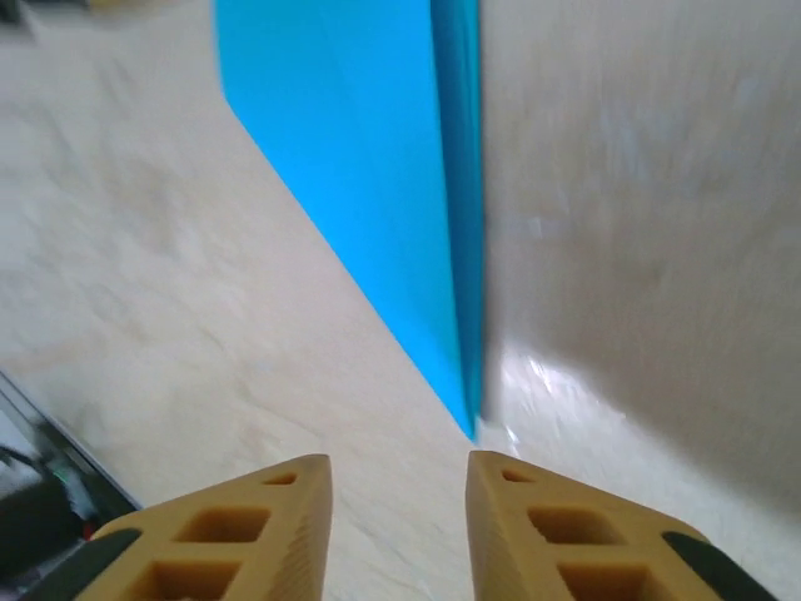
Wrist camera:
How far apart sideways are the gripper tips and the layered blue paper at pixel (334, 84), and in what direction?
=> Left 1.9 cm.
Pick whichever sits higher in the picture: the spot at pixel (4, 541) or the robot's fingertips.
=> The robot's fingertips.
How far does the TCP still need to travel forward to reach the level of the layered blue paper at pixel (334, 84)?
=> 7.5 cm.
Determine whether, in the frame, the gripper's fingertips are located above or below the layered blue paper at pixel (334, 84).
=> Below.
